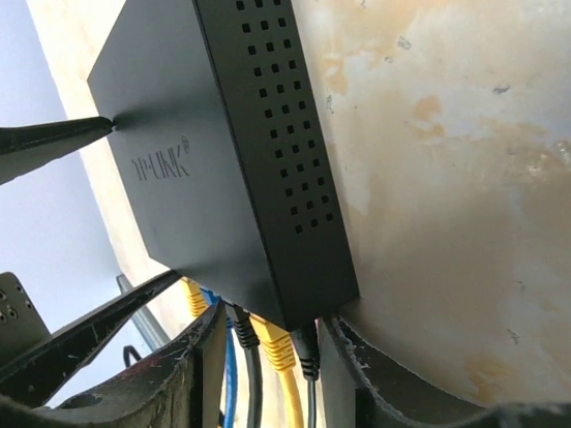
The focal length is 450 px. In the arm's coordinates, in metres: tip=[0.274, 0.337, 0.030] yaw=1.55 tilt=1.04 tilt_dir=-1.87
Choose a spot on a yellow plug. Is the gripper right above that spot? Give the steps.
Yellow plug: pixel (279, 346)
Going straight down, the gripper lands at: (271, 312)
Offset right in the image ~ -0.005 m
Offset up in the image ~ -0.025 m
Image right, in the arm's axes = (cos(yaw), sin(yaw)) = (cos(1.55), sin(1.55)) = (0.021, 1.000)
Image up, in the arm's axes = (-sin(yaw), cos(yaw)) = (-1.000, 0.021)
Move = offset right * image right + offset up * image up = -0.005 * (0.021, 1.000) + (-0.025) * (-1.000, 0.021) = (0.025, -0.006) m
Target = tip + move = (0.274, 0.337) + (0.025, -0.006) = (0.299, 0.331) m
Distance to move = sqrt(0.025**2 + (-0.006)**2) = 0.026 m
Lined up (within 0.02 m)? 0.026 >= 0.02, so no
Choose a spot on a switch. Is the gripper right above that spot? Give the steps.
Switch: pixel (208, 186)
Going straight down, the gripper lands at: (271, 312)
Offset right in the image ~ -0.018 m
Offset up in the image ~ 0.042 m
Image right, in the arm's axes = (cos(yaw), sin(yaw)) = (cos(1.55), sin(1.55)) = (0.021, 1.000)
Image up, in the arm's axes = (-sin(yaw), cos(yaw)) = (-1.000, 0.021)
Move = offset right * image right + offset up * image up = -0.018 * (0.021, 1.000) + 0.042 * (-1.000, 0.021) = (-0.042, -0.017) m
Target = tip + move = (0.274, 0.337) + (-0.042, -0.017) = (0.232, 0.320) m
Distance to move = sqrt((-0.042)**2 + (-0.017)**2) = 0.045 m
Lined up (within 0.02 m)? 0.045 >= 0.02, so no
